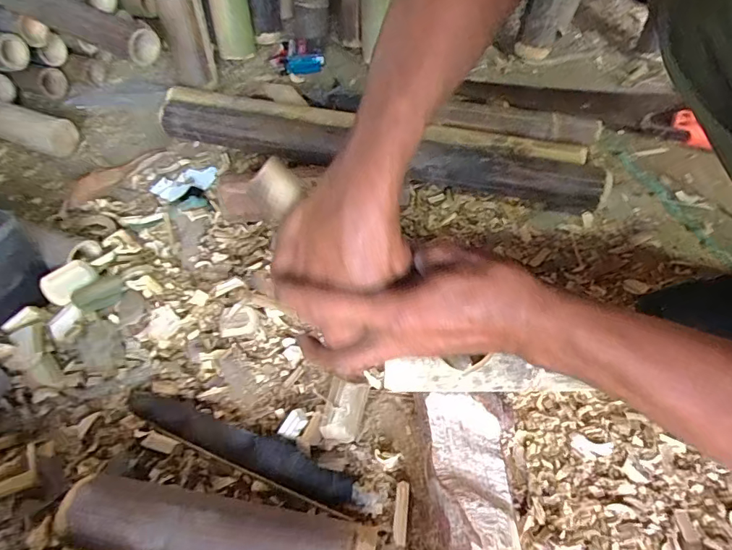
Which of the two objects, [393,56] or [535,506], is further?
[535,506]

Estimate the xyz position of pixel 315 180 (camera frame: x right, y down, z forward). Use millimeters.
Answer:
(-67, -124, 601)

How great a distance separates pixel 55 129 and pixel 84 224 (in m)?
0.190

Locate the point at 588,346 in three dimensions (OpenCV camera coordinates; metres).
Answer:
(0.127, 0.041, 0.261)

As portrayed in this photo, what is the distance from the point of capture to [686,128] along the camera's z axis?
686mm

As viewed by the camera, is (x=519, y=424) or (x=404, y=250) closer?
(x=404, y=250)

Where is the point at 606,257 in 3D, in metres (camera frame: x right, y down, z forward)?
(0.307, -0.022, 0.583)

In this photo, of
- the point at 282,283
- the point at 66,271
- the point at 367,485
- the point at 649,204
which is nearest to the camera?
the point at 282,283

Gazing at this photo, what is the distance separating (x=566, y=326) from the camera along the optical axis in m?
0.266

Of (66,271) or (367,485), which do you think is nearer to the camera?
(367,485)

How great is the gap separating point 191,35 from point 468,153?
1.658ft

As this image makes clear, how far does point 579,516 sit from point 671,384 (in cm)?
24.3

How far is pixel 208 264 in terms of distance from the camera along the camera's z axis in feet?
1.937

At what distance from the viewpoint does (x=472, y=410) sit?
43.3 cm

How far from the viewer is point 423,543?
0.410 metres

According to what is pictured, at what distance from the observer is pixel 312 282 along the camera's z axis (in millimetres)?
307

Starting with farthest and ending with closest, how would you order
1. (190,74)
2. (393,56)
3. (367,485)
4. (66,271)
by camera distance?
(190,74) > (66,271) > (367,485) > (393,56)

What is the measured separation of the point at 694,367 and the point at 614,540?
0.257 meters

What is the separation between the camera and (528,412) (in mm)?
477

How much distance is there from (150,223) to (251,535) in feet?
1.480

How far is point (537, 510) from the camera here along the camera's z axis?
0.416 m

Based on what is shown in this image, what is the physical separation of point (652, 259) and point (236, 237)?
542 millimetres

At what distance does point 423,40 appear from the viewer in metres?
0.276
